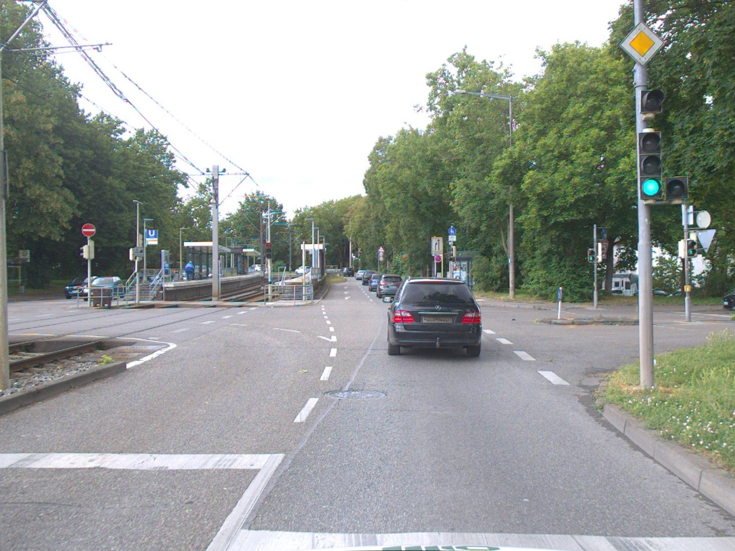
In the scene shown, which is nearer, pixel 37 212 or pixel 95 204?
pixel 37 212

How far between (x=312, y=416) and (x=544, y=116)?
119ft

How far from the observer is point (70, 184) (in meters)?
63.8

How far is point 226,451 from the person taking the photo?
6.63 metres

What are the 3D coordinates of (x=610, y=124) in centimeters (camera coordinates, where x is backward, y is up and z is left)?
(-3543, 701, -1177)

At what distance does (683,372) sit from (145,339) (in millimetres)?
11484

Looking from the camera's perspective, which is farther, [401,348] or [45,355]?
[45,355]

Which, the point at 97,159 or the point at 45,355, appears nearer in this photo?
the point at 45,355

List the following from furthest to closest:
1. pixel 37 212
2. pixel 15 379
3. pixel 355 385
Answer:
pixel 37 212
pixel 15 379
pixel 355 385

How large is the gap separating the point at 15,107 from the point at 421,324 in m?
53.6

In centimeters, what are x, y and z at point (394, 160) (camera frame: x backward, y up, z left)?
(-6677, 989, -242)

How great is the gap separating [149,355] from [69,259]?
7232cm

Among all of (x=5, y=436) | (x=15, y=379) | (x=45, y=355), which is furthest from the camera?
(x=45, y=355)

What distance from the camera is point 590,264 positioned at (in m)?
38.7

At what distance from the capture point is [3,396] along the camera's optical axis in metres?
9.21

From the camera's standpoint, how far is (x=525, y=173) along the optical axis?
38.4 m

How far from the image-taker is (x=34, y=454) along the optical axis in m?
6.57

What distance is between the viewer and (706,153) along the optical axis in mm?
11933

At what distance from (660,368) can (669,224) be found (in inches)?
1036

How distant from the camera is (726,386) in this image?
7594 mm

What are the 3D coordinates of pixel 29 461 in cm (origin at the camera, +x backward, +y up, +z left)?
(-618, -144, 275)

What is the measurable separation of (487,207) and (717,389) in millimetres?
37120

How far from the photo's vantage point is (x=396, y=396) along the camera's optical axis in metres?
9.63
